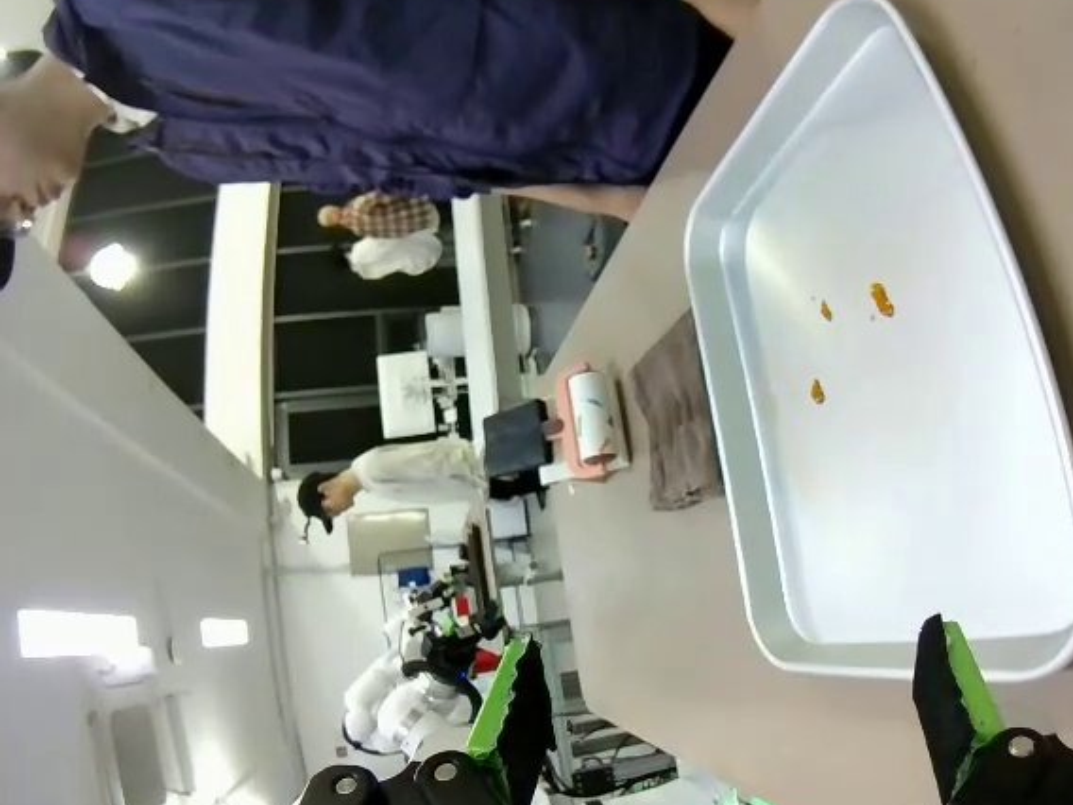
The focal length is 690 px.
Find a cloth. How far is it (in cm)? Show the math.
Location: (669, 376)
Endpoints: (660, 339), (689, 506)
Apparent span = √((689 - 660)² + (506 - 339)²) = 169 px
Actual span ≈ 16.0 cm
Depth = focal length × actual span / apparent span = 690 × 16.0 / 169 = 65.3 cm
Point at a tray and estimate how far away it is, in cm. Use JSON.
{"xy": [913, 496], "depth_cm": 34.1}
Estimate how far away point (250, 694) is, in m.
4.021
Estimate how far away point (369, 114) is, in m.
0.520
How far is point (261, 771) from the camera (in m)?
3.812
